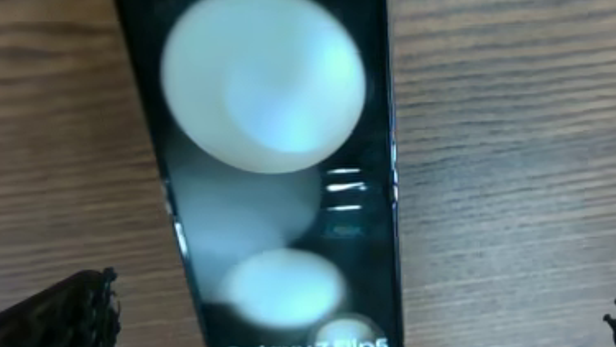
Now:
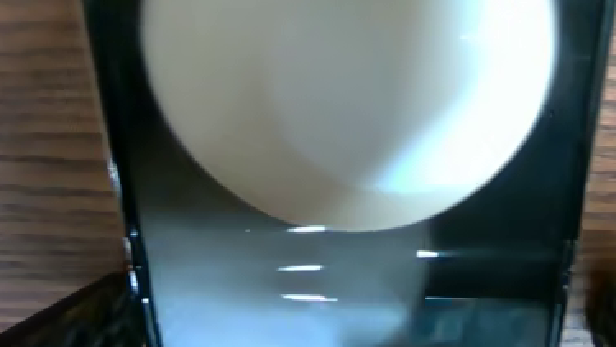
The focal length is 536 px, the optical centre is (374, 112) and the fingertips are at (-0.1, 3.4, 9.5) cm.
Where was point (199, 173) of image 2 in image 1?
[197, 149]
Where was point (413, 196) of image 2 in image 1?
[307, 153]
